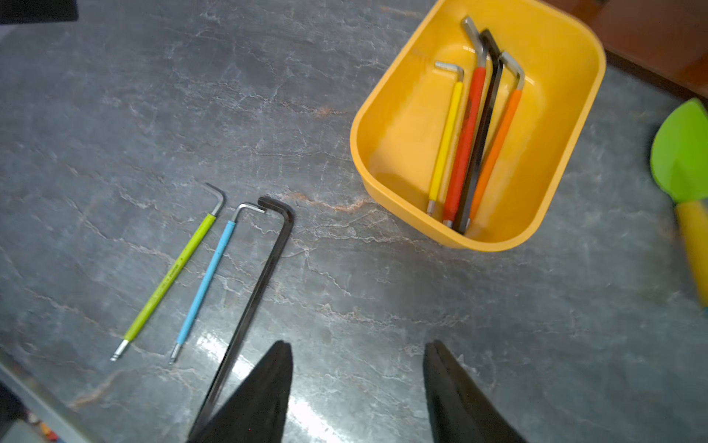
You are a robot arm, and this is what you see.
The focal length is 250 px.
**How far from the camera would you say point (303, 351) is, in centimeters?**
Approximately 22.1 centimeters.

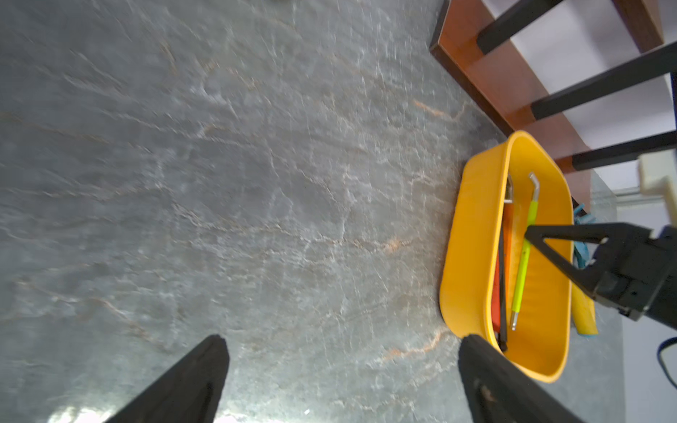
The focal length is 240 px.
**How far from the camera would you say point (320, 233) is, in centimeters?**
Approximately 21.9 centimeters.

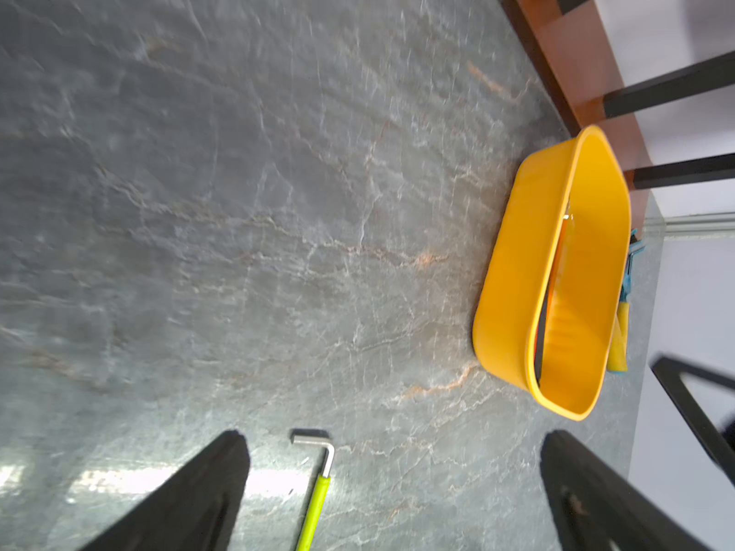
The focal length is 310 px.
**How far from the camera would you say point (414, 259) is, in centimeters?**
Approximately 24.1 centimeters.

